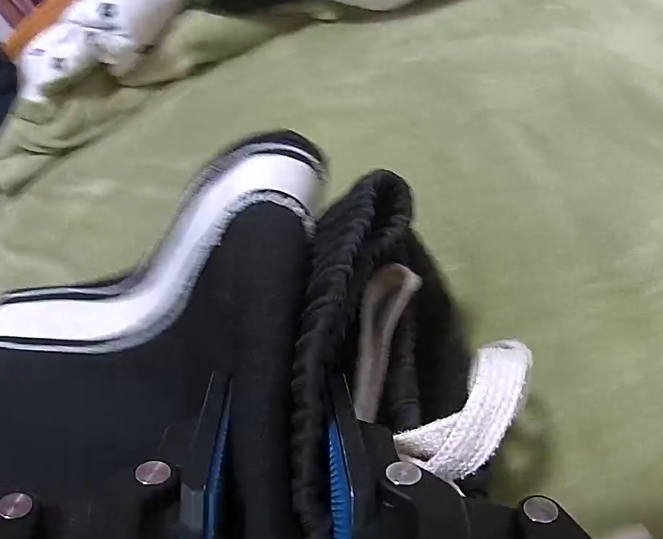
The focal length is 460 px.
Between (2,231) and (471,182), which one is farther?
(2,231)

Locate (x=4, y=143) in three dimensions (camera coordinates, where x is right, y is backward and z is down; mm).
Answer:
(-638, -704, -254)

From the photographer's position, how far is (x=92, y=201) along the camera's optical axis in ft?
1.64

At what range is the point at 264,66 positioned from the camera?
0.50 metres

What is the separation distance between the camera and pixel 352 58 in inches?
16.59

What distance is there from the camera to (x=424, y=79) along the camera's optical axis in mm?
346

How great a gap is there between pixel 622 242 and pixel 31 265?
1.957 ft

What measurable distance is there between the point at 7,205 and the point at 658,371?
38.80 inches

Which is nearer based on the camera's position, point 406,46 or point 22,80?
point 406,46

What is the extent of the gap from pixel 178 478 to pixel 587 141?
275 millimetres

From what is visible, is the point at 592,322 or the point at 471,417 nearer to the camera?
the point at 471,417

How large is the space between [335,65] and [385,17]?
0.339ft

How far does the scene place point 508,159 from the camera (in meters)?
0.26

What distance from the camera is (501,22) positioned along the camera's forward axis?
358mm

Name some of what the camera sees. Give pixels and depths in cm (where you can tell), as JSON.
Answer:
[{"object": "green bedspread", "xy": [600, 209], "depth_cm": 21.1}, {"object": "waistband", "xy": [343, 284]}]

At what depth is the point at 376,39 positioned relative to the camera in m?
0.43

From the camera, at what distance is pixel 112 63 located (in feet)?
1.88

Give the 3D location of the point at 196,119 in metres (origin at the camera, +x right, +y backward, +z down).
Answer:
(-0.155, -0.493, -0.176)
